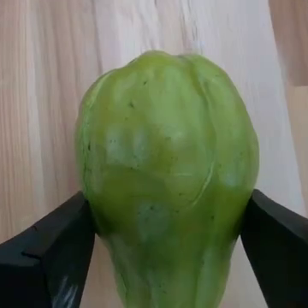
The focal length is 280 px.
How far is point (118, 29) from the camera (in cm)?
14.4
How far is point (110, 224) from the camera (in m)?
0.09
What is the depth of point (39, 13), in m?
0.14
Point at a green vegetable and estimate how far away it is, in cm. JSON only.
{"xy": [167, 163], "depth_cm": 8.2}
